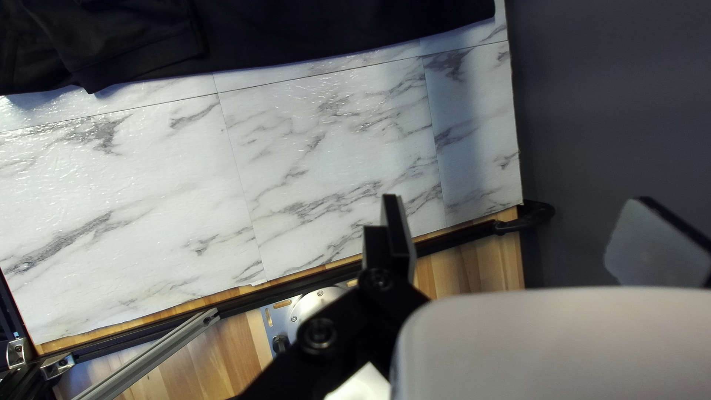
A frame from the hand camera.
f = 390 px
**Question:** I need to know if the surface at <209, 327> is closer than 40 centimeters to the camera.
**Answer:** no

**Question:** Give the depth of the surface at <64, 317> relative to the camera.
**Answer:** 0.513 meters

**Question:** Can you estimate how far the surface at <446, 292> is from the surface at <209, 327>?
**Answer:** 0.394 meters

